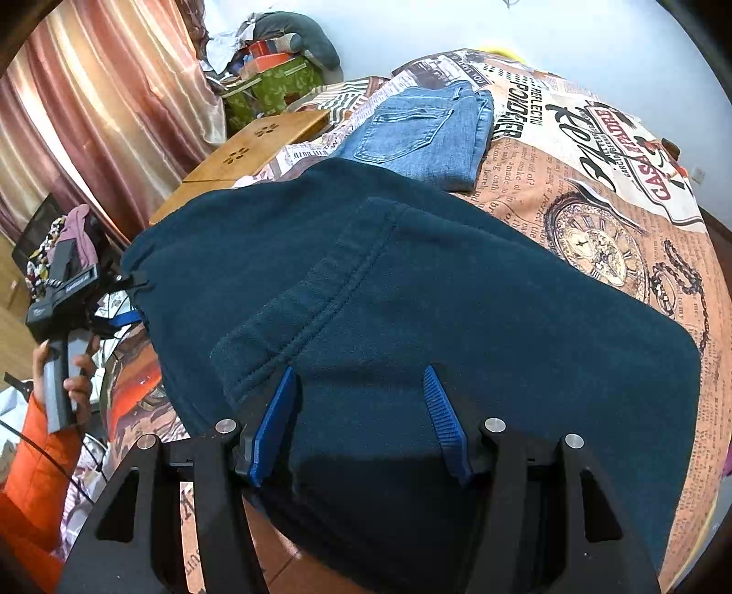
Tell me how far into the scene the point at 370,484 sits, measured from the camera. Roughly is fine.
About 10 cm.
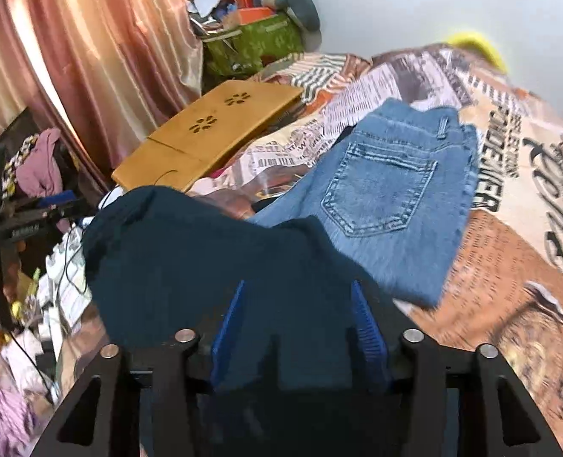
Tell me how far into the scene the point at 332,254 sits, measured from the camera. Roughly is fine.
About 23 cm.
